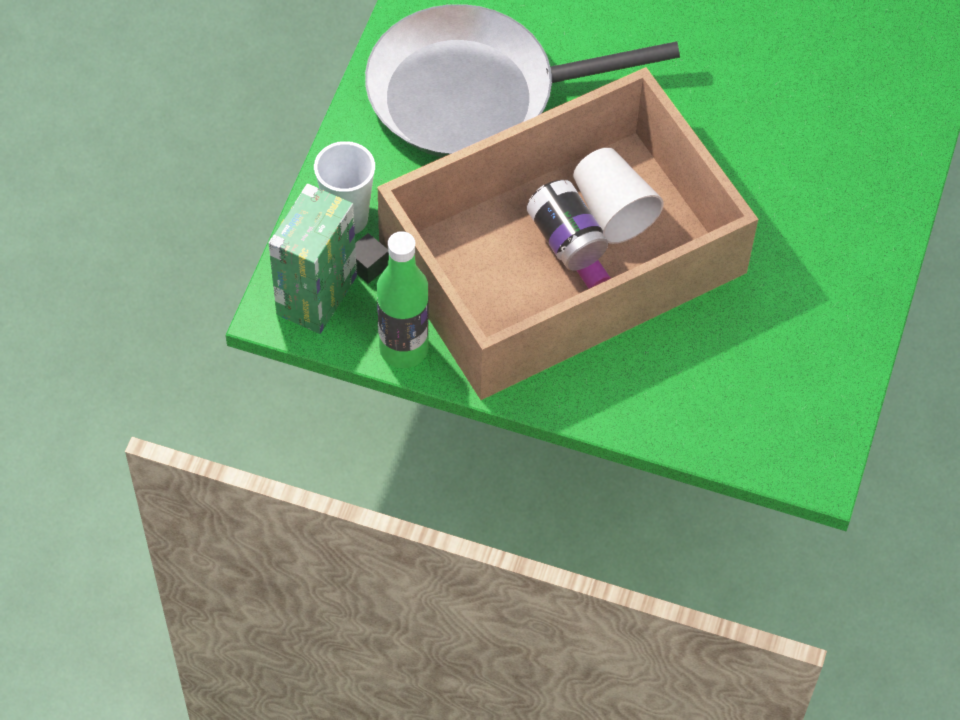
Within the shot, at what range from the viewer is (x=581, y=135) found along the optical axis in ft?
9.69

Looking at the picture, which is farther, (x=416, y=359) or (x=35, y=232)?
(x=35, y=232)

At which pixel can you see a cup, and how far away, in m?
(616,195), 2.868 m

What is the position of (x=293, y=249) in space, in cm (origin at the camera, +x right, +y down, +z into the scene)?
(-21.7, -12.9, 272.8)

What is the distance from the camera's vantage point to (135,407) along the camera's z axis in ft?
12.05

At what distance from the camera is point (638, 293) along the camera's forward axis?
280.5cm

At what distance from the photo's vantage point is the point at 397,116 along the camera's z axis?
3.02 metres

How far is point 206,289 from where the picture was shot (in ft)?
12.42

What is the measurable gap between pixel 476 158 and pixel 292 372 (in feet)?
3.06

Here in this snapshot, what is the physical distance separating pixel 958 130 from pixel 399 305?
815 mm

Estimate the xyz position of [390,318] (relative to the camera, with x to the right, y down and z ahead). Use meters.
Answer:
(-0.105, -0.049, 2.743)

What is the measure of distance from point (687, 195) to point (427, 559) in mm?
639

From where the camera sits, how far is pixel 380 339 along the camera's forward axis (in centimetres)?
281.3

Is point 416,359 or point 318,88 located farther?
point 318,88

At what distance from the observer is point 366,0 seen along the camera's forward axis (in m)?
4.09

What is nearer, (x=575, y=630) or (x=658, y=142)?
(x=575, y=630)

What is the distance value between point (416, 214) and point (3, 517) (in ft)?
3.36

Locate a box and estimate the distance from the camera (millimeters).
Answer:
[313, 258], 2722 millimeters

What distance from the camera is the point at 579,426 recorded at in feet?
9.19
